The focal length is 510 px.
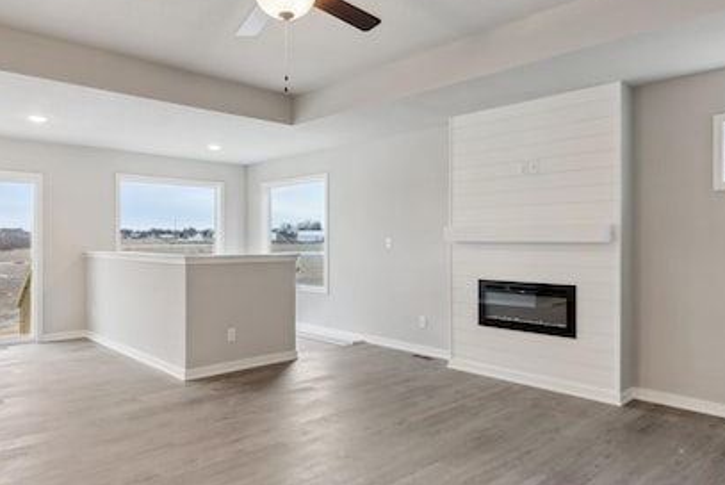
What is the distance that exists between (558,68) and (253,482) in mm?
3358

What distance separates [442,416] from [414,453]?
0.72 m

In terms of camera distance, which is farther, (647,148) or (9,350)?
(9,350)

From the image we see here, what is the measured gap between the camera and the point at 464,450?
314 centimetres

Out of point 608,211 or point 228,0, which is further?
point 608,211

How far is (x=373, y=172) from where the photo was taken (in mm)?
6339

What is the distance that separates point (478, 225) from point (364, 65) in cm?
184

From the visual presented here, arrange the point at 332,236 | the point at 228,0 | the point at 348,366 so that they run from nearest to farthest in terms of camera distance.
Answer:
the point at 228,0, the point at 348,366, the point at 332,236

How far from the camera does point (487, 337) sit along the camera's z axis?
4.92 metres

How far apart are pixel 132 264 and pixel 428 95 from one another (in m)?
3.57

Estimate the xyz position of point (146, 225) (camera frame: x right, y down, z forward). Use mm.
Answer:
(-3142, -244, 7422)

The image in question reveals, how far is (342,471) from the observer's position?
9.30ft

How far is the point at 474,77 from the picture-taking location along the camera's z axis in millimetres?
3941

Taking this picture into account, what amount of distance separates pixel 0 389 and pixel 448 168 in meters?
4.60

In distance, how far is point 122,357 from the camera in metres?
5.46

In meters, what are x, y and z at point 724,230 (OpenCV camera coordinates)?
(2.64, -0.08, 3.81)

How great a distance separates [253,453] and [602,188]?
3266 millimetres

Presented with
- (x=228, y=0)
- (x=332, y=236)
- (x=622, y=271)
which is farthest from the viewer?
(x=332, y=236)

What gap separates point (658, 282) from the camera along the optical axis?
4.15 meters

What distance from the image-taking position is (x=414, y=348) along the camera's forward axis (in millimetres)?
5839

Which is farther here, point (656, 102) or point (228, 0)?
point (656, 102)

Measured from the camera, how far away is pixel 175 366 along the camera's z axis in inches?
187

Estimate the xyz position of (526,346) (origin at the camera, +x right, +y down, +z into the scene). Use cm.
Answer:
(146, 93, 462)
